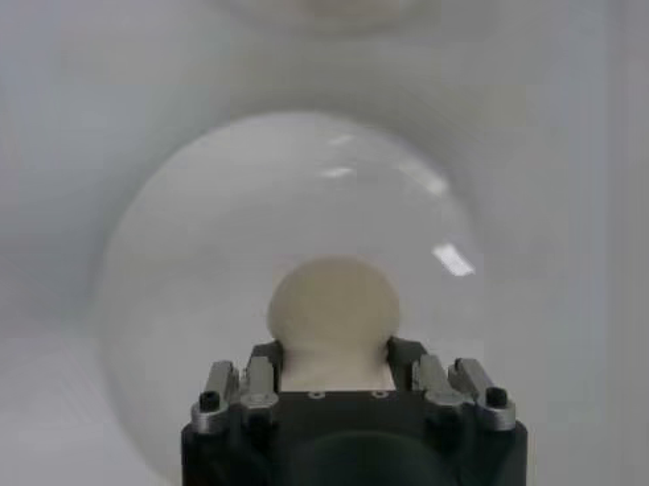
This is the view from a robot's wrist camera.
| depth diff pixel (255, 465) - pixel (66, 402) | -18.1 centimeters |
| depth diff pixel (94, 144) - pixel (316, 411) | 17.1 centimeters |
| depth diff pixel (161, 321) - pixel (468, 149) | -8.6 centimeters |
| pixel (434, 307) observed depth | 38.3 centimeters |
